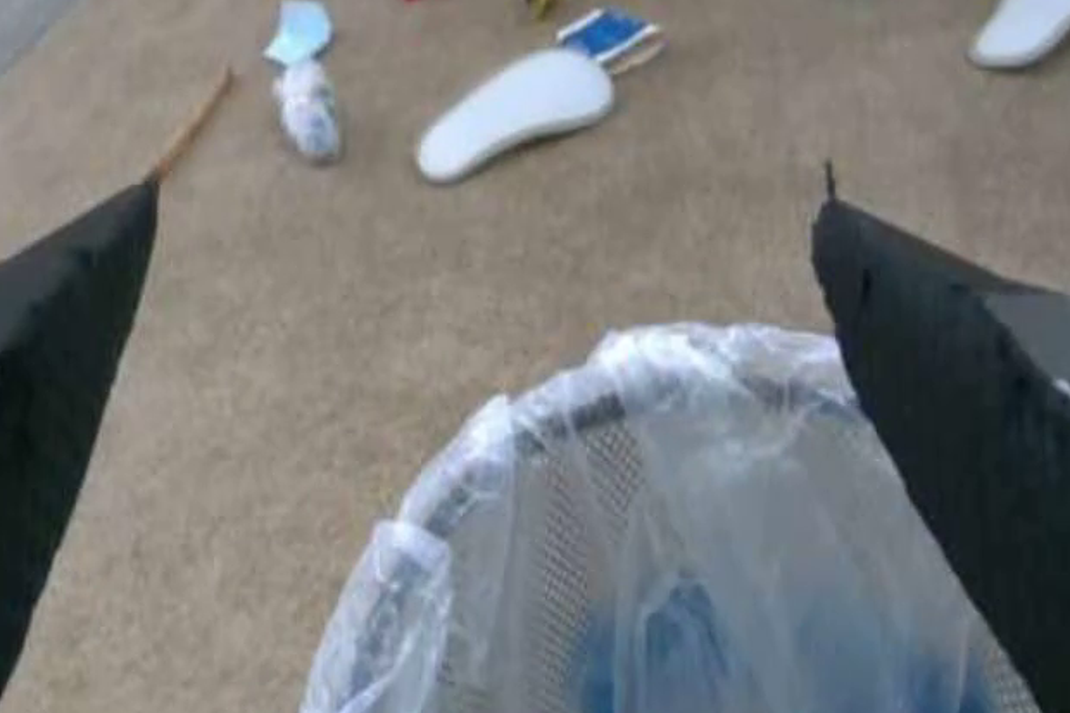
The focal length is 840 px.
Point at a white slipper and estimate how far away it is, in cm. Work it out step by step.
Position in the image: (556, 90)
Edge pixels: (417, 149), (605, 71)
Size in the image = sqrt((605 - 417)**2 + (149 - 71)**2) = 204 px
Real size ~ 23.6 cm
Depth = focal length * real size / size in the image = 840 * 23.6 / 204 = 97.2 cm
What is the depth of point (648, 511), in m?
0.293
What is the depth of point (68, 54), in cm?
146.9
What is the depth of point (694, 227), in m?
0.807
